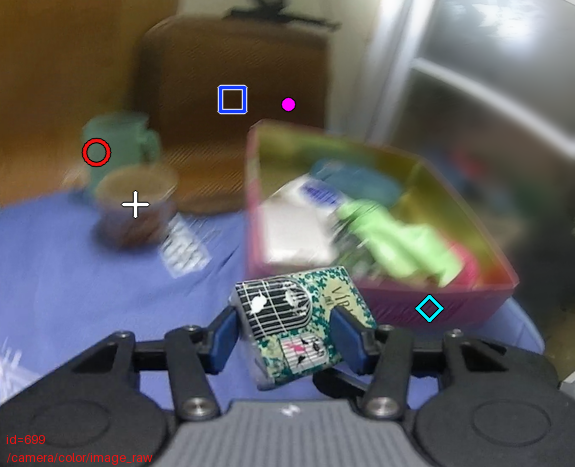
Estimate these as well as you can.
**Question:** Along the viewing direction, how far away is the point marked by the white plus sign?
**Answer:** 27.0 centimeters

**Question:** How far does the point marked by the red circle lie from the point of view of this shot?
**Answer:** 31.7 centimeters

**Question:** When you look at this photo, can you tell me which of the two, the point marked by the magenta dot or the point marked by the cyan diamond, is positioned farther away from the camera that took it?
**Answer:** the point marked by the magenta dot

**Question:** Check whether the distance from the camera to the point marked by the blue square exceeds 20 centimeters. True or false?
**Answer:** true

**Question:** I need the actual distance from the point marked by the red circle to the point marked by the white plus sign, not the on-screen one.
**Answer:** 12.2 centimeters

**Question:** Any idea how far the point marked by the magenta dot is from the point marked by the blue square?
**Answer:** 11.2 centimeters

